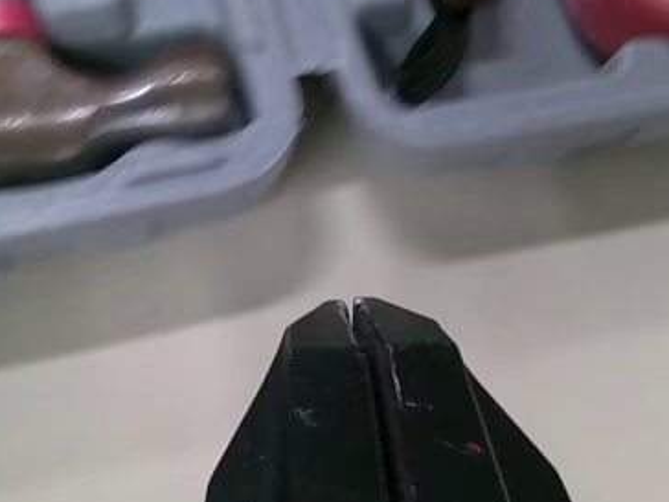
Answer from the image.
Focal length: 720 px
As for the spot at pixel (565,267) and the spot at pixel (6,107), the farther away is the spot at pixel (565,267).
Measured from the camera, the spot at pixel (238,265) is 12.7 cm away.
The photo places the spot at pixel (594,319) at a depth of 13.2 cm.
Between the spot at pixel (342,410) and the spot at pixel (532,96), the one that comes first in depth is the spot at pixel (342,410).
Taking depth into account, the spot at pixel (532,96) and the spot at pixel (263,274) are 5.7 cm apart.
